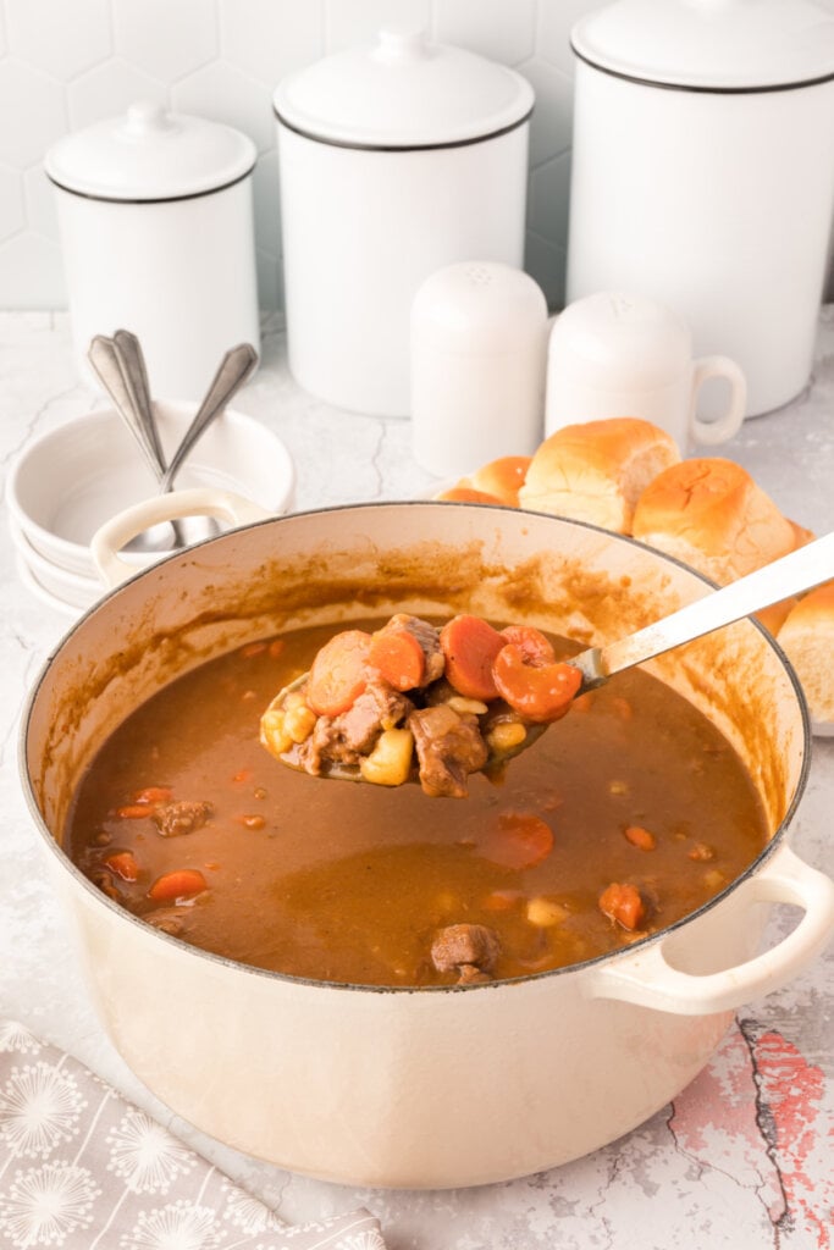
Input: How far into the scene is the white ceramic canister near x=392, y=199, counting from the camera?
Output: 48.6 in.
Input: dist the white salt shaker near x=478, y=366 to the dinner roll near x=597, y=470?
Output: 6.3 in.
Input: Could you estimate how far the metal spoon near x=136, y=418 is from the camera?
Output: 46.3 in.
Input: The canister lid near x=404, y=95 is how far from the camera?
Output: 48.0 in.
Input: Check whether the white salt shaker near x=478, y=366 lies at a greater depth than the point at x=302, y=542. Reply YES or NO.
Output: YES.
Input: Checking: how far is the dinner roll near x=597, y=470 from my camera right now?
Output: 42.6 in.
Input: Of the point at x=154, y=453 and the point at x=373, y=813, which is a longer way from the camera?
Output: The point at x=154, y=453.
